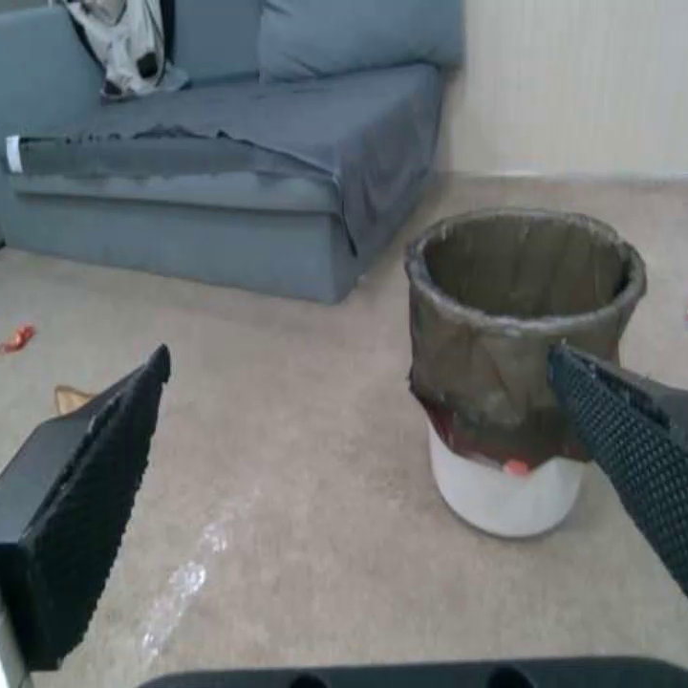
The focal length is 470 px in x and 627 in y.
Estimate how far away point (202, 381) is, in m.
0.93
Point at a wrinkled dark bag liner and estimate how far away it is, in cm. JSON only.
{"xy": [508, 283], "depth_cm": 63.5}
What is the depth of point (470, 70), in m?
1.48
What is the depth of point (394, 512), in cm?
63.1
